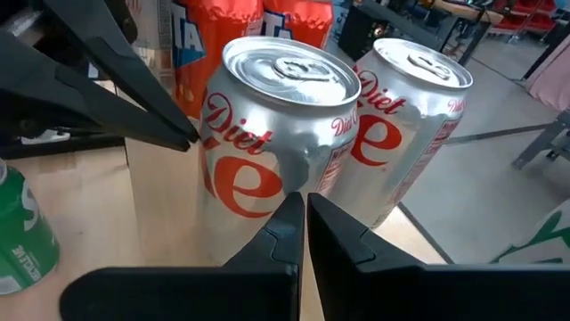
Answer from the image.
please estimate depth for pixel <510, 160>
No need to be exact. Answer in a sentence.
Seen from the camera, pixel <510, 160> lies at a depth of 2.4 meters.
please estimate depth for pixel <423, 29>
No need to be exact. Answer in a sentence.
Seen from the camera, pixel <423, 29> lies at a depth of 3.1 meters.
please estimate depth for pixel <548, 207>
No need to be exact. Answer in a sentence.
Seen from the camera, pixel <548, 207> lies at a depth of 2.0 meters.
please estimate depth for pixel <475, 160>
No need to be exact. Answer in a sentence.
Seen from the camera, pixel <475, 160> lies at a depth of 2.3 meters.
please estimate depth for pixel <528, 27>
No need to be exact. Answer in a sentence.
Seen from the camera, pixel <528, 27> lies at a depth of 5.0 meters.
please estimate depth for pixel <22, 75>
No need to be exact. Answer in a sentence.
Seen from the camera, pixel <22, 75> lies at a depth of 0.1 meters.
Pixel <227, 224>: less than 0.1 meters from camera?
No
